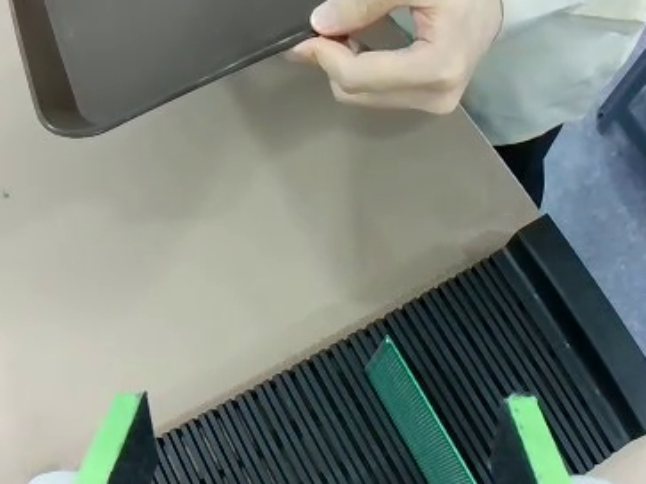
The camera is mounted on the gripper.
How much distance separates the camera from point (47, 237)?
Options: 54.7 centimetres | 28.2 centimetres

54.7 centimetres

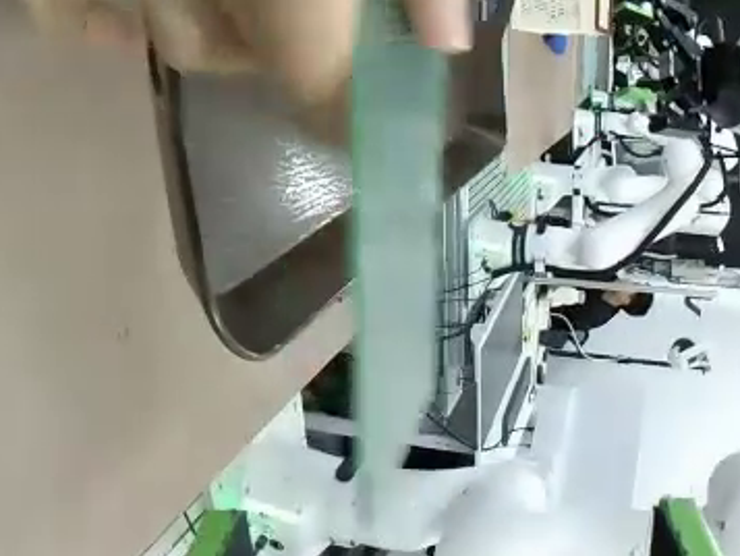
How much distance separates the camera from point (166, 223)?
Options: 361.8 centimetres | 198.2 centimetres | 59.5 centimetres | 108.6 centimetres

59.5 centimetres

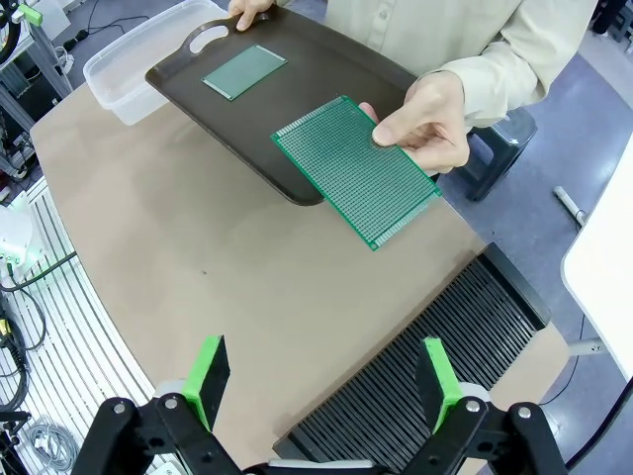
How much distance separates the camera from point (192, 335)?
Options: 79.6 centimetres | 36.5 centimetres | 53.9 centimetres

53.9 centimetres

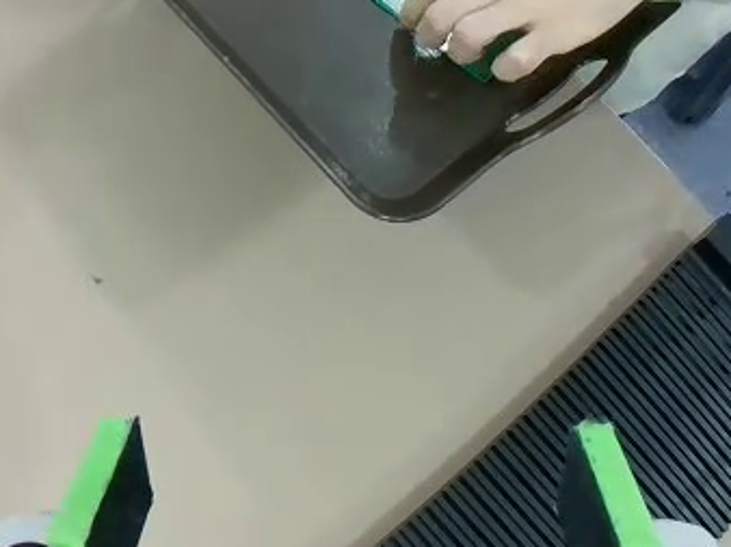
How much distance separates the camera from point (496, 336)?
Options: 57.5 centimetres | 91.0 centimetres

57.5 centimetres

